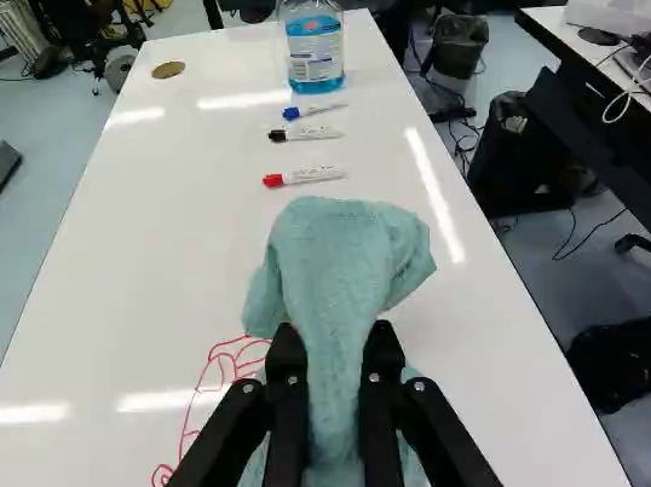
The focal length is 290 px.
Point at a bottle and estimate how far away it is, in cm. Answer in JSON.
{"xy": [310, 15], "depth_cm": 46.3}
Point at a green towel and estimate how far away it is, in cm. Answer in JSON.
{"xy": [345, 260], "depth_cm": 14.2}
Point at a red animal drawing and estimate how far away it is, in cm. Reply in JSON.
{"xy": [235, 359], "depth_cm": 30.2}
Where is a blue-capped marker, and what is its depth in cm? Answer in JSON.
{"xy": [291, 112], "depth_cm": 51.3}
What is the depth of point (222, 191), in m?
0.435
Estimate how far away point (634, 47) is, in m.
0.546
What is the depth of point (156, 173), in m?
0.466
